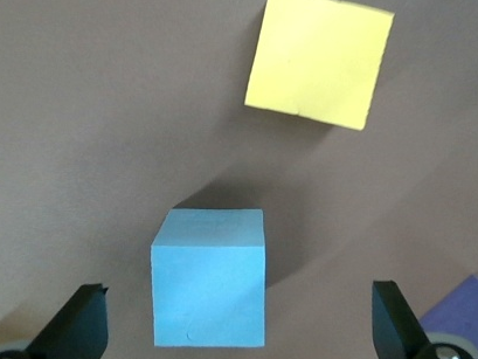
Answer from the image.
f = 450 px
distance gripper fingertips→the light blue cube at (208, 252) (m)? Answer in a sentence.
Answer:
The distance from the fingertips to the light blue cube at (208, 252) is 0.077 m.
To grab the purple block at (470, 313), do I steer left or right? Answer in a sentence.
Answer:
Relative to my fingers, the purple block at (470, 313) is on my right.
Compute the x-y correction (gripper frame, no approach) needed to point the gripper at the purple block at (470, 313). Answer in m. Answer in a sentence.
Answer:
In the gripper's own frame, pointing the fingers straight at the purple block at (470, 313) calls for a shift of 0.140 m to the right and 0.074 m down.
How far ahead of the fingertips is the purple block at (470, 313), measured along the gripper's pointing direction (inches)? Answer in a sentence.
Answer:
The gripper's remaining advance to be level with the purple block at (470, 313) is 4.5 in.
